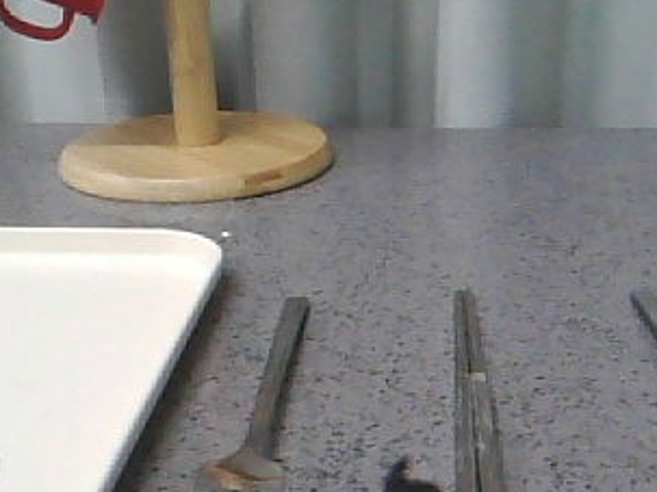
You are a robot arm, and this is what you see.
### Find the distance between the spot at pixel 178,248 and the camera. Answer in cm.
45.5 centimetres

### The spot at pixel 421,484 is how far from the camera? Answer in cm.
11.2 centimetres

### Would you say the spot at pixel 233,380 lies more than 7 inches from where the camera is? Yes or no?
yes

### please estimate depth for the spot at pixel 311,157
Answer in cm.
56.8 centimetres

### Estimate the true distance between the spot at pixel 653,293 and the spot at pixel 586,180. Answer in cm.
14.8 centimetres

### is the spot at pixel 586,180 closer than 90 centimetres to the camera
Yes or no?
yes

